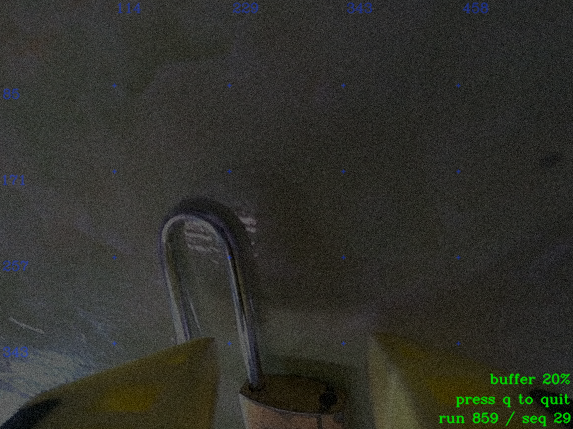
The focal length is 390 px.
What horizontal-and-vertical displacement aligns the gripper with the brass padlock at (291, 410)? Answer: 0.0cm left and 2.1cm down, roughly.
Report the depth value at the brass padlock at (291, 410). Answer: 10.2cm.
